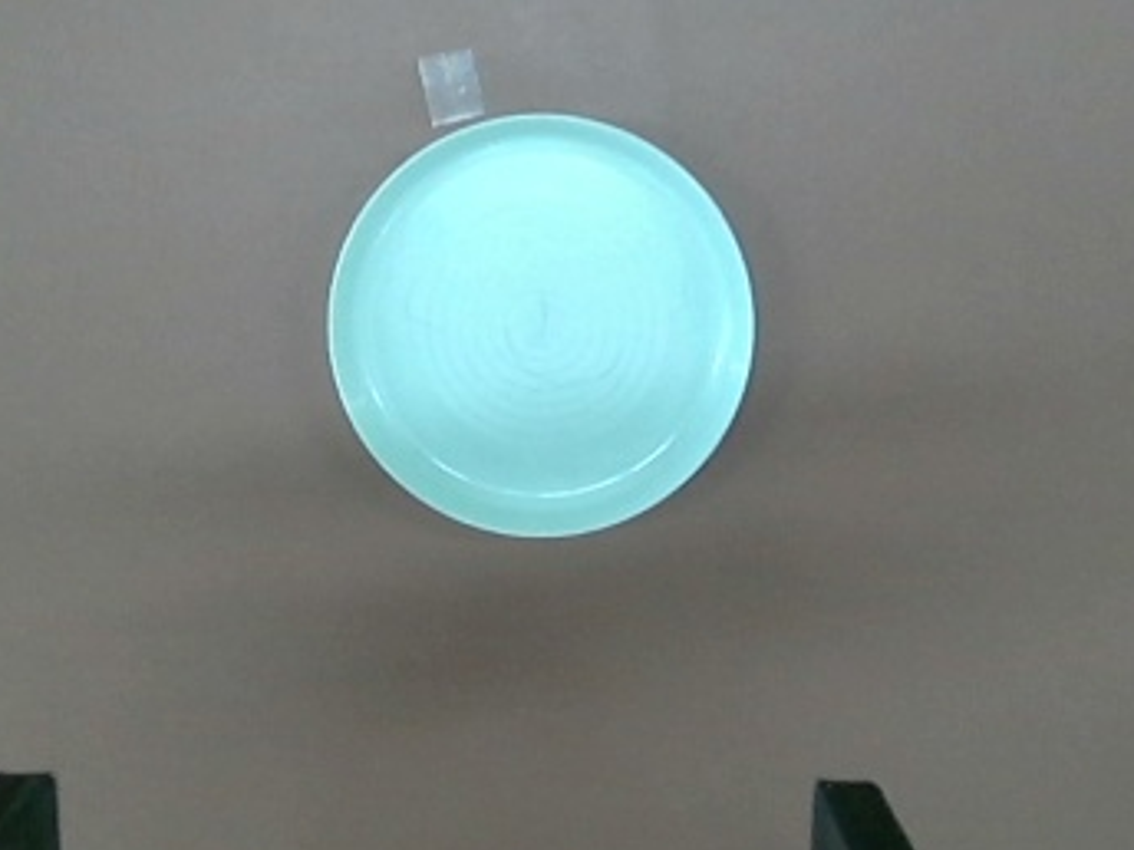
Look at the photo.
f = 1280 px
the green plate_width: 0.185 metres
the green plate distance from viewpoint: 0.565 metres
